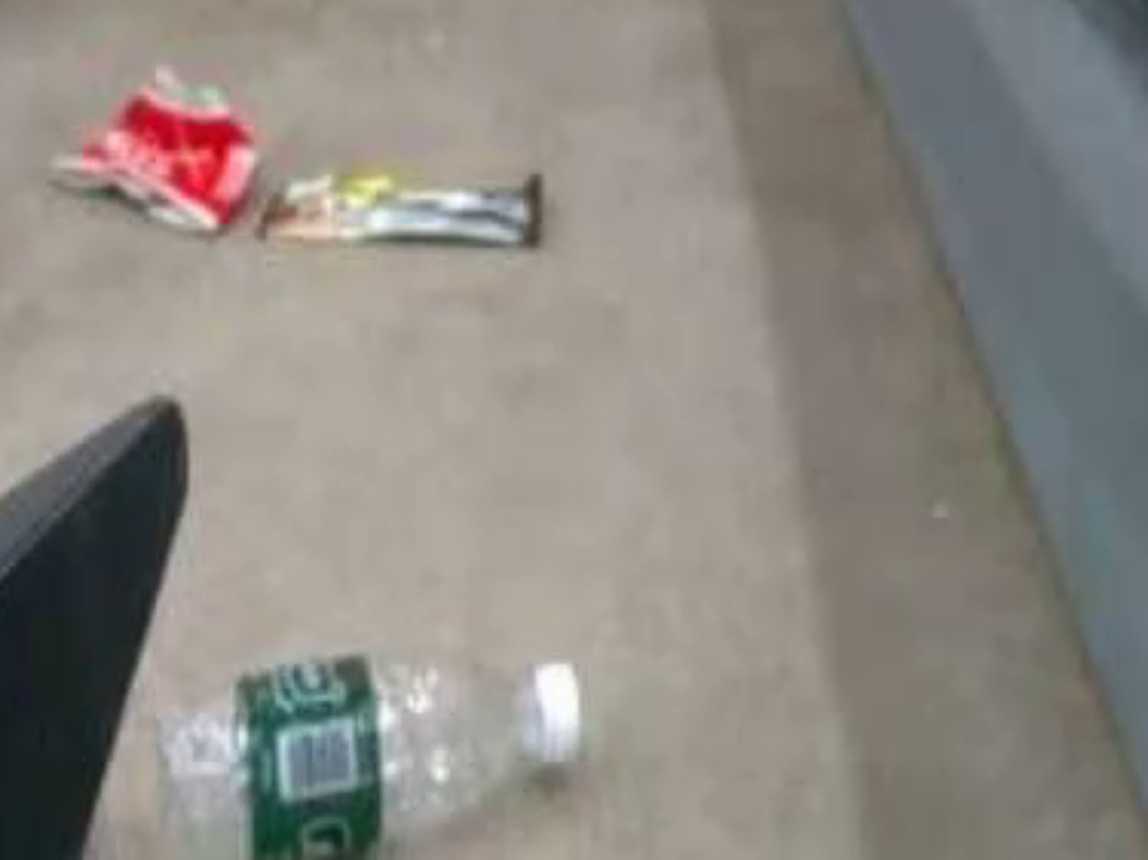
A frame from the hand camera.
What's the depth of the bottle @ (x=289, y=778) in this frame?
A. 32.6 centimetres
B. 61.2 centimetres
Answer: B
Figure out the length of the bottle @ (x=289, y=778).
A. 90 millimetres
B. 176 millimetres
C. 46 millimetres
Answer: B
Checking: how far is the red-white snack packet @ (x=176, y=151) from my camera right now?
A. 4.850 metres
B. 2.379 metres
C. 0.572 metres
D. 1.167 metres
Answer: D
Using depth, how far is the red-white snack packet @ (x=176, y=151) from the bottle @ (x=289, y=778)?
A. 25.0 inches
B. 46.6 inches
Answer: A
